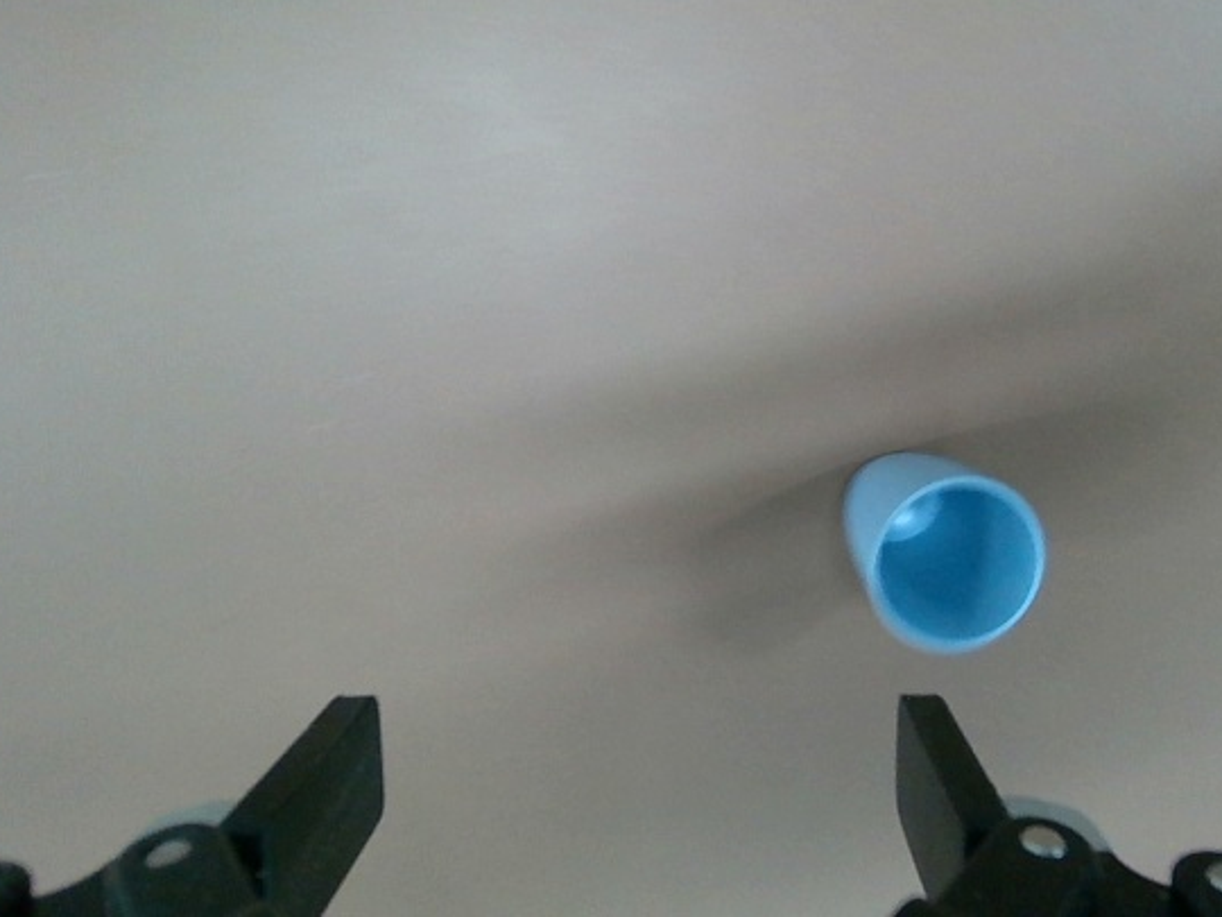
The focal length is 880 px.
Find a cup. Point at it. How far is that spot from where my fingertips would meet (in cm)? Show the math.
Where the fingertips would meet: at (642, 715), depth ≈ 16.4 cm
Cup: at (949, 549), depth ≈ 44.7 cm
Forward = object depth - fingertip depth = 44.7 - 16.4 = 28.3 cm
Right of the fingertips ≈ 13.9 cm
Down from the fingertips ≈ 2.2 cm
Straight-line distance = sqrt(forward^2 + right^2 + down^2) = sqrt(28.3^2 + 13.9^2 + 2.2^2) = 31.6 cm
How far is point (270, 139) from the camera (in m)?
0.428
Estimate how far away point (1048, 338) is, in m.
0.468
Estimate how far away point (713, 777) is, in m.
0.500
